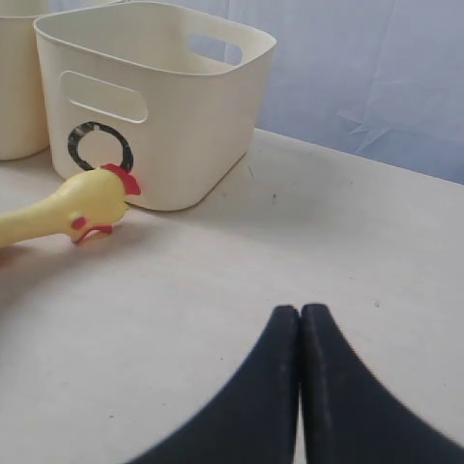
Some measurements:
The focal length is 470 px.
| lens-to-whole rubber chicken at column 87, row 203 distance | 37.8 cm |
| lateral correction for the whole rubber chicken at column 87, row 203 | left by 16.5 cm |
